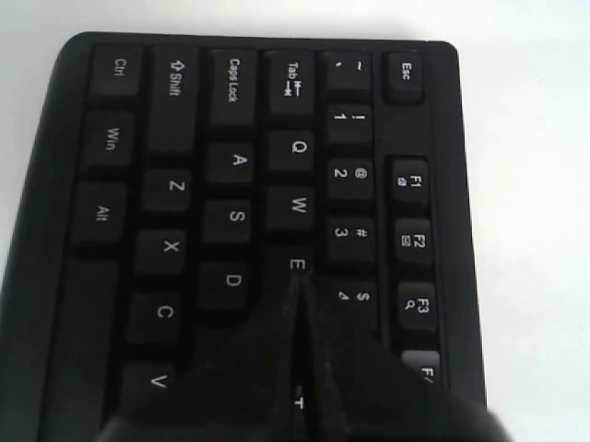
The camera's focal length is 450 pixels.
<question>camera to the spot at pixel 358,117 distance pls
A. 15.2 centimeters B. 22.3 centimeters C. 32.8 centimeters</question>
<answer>A</answer>
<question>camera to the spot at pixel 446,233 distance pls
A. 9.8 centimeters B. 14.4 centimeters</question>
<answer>B</answer>
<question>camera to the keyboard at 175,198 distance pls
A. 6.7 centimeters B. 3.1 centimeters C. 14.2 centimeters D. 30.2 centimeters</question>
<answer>C</answer>
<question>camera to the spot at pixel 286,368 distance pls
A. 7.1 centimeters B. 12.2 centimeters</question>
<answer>A</answer>
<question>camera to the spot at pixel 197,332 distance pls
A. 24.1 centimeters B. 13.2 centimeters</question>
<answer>B</answer>
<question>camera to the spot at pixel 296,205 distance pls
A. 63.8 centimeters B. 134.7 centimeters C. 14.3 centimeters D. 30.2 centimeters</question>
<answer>C</answer>
